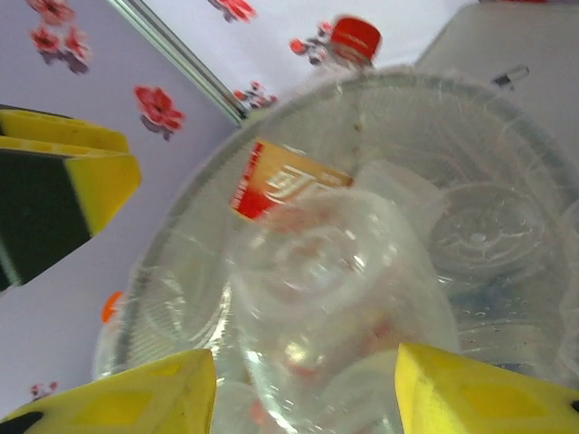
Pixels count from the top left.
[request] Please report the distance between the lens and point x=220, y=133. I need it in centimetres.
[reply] Approximately 91.9 cm.
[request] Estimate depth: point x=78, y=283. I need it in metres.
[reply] 0.720 m or so.
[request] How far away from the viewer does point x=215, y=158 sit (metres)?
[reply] Estimated at 0.290 m.
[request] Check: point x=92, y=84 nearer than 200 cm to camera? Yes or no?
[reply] yes
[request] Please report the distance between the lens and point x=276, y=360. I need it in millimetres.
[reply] The depth is 210 mm.
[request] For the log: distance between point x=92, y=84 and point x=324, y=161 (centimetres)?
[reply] Somewhere around 60.7 cm.
